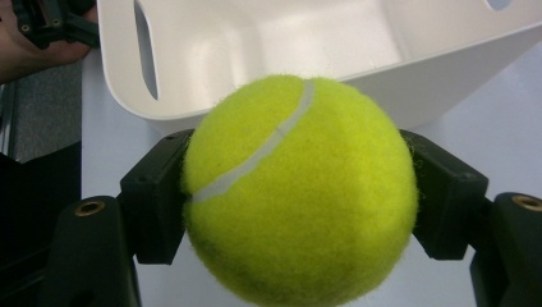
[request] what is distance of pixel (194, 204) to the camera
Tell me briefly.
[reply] Close to 6.1 cm.
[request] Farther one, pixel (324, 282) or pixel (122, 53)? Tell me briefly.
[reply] That would be pixel (122, 53).
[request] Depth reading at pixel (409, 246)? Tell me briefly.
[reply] Depth: 23.5 cm.
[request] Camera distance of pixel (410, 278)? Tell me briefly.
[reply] Depth: 22.8 cm.
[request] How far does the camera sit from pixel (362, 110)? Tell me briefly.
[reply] It's 6.2 cm away.
